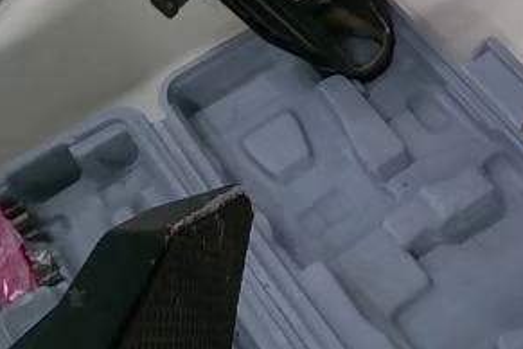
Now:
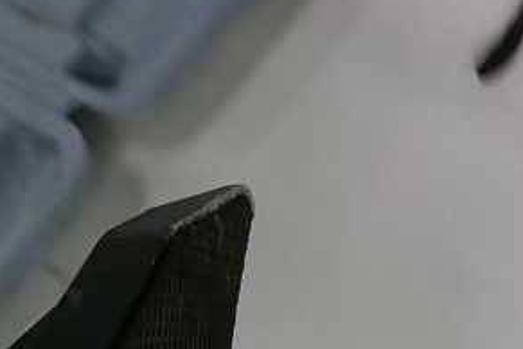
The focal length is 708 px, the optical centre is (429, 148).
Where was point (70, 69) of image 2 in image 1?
out of view
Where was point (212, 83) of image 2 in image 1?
out of view
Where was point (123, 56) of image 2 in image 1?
out of view
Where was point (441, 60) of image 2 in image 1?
out of view
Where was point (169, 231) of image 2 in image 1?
on the gripper
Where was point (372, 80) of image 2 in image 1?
out of view
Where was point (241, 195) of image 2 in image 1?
on the gripper
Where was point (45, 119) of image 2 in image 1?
out of view
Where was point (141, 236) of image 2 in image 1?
on the gripper
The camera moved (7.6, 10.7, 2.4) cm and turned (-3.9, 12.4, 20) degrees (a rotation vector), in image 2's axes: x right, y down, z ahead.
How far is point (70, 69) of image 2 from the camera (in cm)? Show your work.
In image 1: out of view, so can't triangulate
Depth ≈ 24.3 cm
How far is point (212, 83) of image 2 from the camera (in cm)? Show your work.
In image 1: out of view, so can't triangulate
Depth ≈ 25.9 cm
